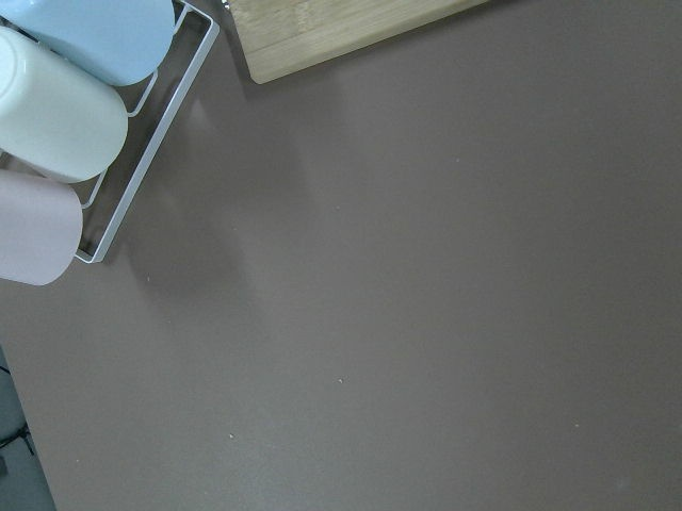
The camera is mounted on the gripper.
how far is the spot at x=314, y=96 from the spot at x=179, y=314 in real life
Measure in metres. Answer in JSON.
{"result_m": 0.215}
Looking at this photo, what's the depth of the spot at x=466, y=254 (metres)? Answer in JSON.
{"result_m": 0.388}
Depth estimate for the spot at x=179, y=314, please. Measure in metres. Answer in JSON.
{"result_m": 0.426}
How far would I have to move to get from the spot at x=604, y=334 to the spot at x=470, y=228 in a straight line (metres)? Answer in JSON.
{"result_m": 0.130}
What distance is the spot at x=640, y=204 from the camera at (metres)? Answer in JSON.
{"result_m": 0.367}
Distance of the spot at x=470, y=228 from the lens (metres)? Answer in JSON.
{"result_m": 0.385}
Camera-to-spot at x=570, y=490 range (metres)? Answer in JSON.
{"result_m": 0.391}
